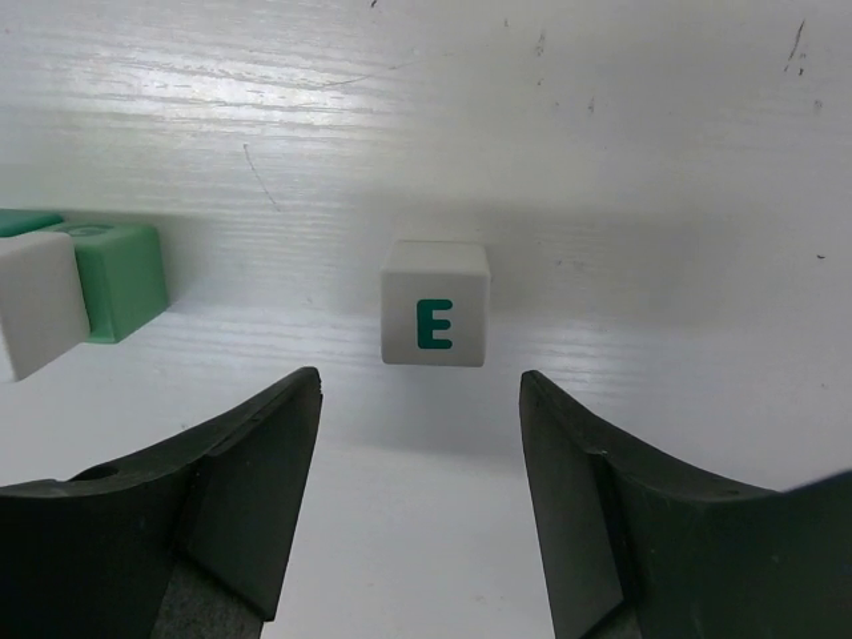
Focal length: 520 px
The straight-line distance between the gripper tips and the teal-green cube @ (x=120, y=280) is 3.6 inches.
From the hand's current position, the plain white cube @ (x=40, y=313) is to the left.
